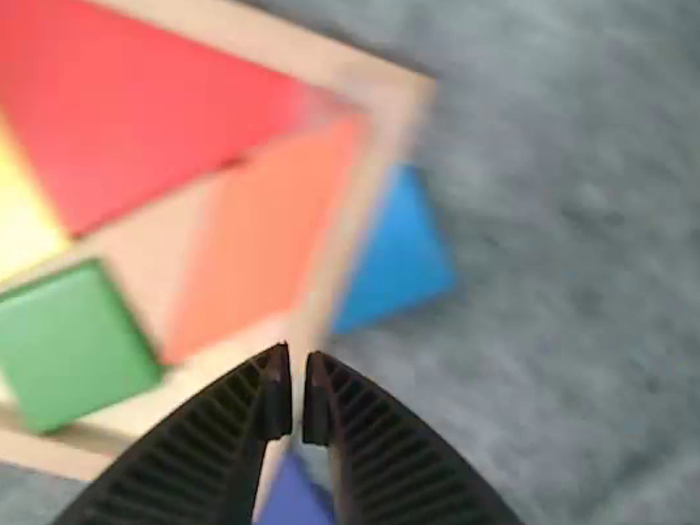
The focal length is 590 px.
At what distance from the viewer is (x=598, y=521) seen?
173 mm

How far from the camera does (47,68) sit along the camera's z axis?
0.12m

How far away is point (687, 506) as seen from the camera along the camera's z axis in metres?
0.17

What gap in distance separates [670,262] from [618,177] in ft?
0.09

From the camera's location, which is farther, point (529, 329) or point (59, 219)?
point (529, 329)

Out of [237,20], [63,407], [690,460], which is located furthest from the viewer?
[690,460]

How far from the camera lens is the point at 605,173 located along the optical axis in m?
0.15

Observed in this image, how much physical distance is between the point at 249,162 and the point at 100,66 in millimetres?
36

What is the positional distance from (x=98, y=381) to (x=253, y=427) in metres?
0.06

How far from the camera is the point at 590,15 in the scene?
0.445ft

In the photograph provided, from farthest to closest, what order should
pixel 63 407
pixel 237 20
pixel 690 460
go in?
pixel 690 460 > pixel 63 407 > pixel 237 20

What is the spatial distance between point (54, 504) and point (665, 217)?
177mm

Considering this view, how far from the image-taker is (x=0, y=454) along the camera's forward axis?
5.85 inches

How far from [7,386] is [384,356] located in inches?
3.71

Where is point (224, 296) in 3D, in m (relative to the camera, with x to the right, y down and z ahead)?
(-0.030, 0.008, 0.139)

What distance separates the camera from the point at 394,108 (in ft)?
0.43

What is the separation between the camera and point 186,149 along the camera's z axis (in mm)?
129

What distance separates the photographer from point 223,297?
0.14 meters

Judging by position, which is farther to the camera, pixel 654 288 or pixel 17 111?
pixel 654 288

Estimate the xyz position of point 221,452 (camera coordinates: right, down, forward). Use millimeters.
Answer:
(-20, 30, 94)

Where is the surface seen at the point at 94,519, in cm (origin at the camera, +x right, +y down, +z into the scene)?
(-3.4, 3.4, 7.9)

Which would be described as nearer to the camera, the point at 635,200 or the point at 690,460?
the point at 635,200

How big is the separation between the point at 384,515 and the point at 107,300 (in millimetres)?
84
